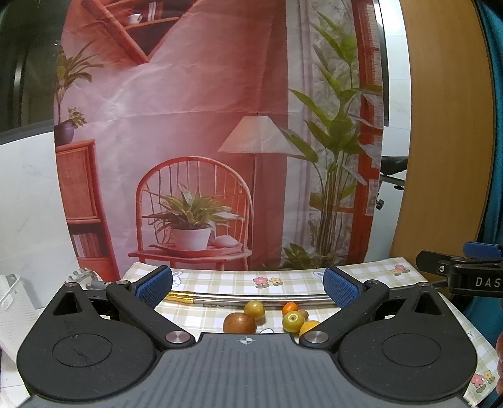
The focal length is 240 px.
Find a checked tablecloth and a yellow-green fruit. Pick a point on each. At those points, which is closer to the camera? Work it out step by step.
Checked tablecloth: at (219, 279), depth ≈ 63.9 cm
Yellow-green fruit: at (254, 309), depth ≈ 47.0 cm
Depths: 47.0 < 63.9
Closer: yellow-green fruit
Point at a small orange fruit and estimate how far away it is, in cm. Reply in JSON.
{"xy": [289, 308], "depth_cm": 48.2}
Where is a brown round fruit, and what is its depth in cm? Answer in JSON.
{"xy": [240, 323], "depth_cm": 41.1}
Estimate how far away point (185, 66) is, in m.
0.616
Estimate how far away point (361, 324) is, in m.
0.067
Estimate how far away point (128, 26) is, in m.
0.532
